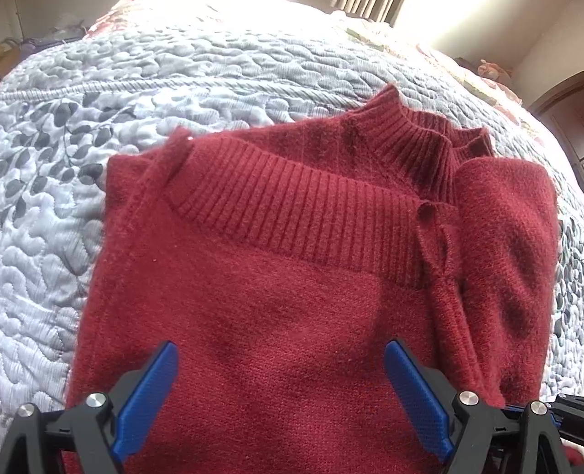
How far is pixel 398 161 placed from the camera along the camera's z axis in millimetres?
201

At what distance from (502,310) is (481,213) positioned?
6.0 cm

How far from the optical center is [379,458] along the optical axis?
108mm

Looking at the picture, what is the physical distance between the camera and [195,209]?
0.510 feet

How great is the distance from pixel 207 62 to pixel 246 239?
0.188 m

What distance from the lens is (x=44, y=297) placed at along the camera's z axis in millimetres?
134

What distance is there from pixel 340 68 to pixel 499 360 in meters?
0.268

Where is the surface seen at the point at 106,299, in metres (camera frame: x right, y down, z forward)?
(-0.092, 0.029, 0.114)

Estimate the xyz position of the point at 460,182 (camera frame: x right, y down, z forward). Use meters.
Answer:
(0.120, -0.041, 0.171)

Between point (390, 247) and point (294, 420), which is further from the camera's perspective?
point (390, 247)

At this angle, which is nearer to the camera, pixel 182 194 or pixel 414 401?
pixel 414 401

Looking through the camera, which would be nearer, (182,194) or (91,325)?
(91,325)

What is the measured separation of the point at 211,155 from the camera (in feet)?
0.556

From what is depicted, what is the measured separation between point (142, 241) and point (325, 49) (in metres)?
0.252

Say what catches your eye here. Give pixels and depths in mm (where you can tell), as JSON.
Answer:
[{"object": "quilted bedspread", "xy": [29, 236]}, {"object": "dark red knit sweater", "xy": [281, 272], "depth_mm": 153}]

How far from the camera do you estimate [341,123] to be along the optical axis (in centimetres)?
19.9

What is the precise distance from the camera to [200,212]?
156 mm

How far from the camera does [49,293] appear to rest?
5.38 inches
